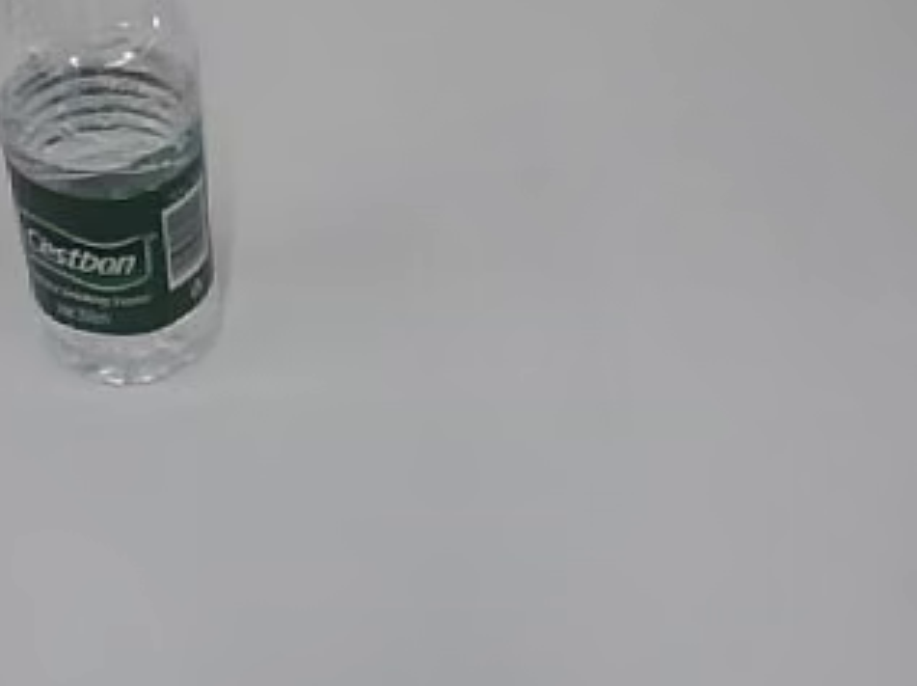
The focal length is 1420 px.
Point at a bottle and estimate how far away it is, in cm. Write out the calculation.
Position in the image: (88, 41)
Edge pixels: (2, 141), (200, 122)
Size in the image = √((200 - 2)² + (141 - 122)²) = 199 px
Real size ≈ 5.5 cm
Depth = focal length · real size / size in the image = 1420 · 5.5 / 199 = 39.2 cm
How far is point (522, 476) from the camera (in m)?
0.44
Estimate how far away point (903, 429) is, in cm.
46.1
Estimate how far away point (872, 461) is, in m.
0.45
